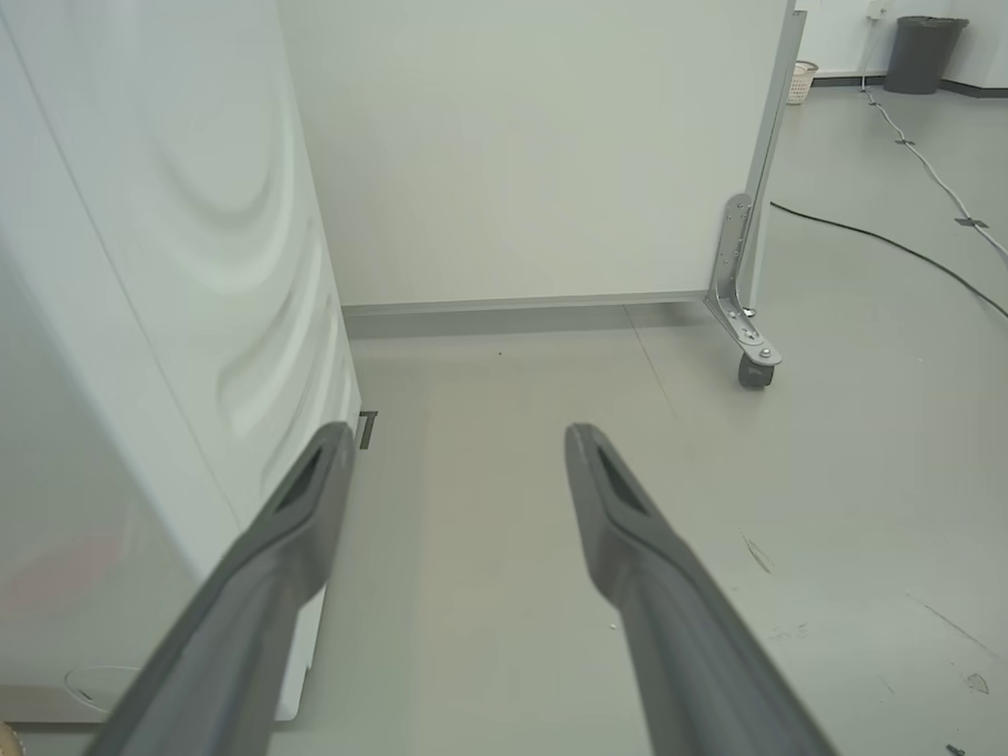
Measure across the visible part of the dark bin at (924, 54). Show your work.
True size ≈ 25.8 cm
Edge pixels: (893, 48), (949, 60)
Apparent size = √((949 - 893)² + (60 - 48)²) = 57 px
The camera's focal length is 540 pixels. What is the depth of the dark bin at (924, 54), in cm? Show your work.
Distance = focal length × true size / apparent size = 540 × 25.8 / 57 = 244.4 cm
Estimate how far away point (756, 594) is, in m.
0.554
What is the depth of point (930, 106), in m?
2.117
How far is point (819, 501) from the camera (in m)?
0.635
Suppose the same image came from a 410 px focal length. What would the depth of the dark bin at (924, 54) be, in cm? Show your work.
Distance = focal length × true size / apparent size = 410 × 25.8 / 57 = 185.6 cm
